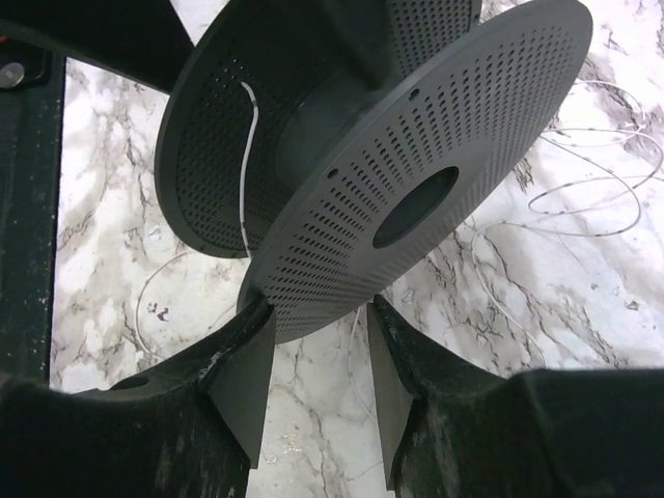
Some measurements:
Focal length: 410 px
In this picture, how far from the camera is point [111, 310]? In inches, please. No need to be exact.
12 inches.
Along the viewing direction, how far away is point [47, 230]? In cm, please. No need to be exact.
35 centimetres.
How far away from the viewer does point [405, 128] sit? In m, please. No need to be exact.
0.11 metres.
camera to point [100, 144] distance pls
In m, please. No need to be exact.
0.37 metres.
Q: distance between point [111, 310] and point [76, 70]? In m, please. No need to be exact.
0.26 metres.
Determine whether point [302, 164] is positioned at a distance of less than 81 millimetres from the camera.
No.
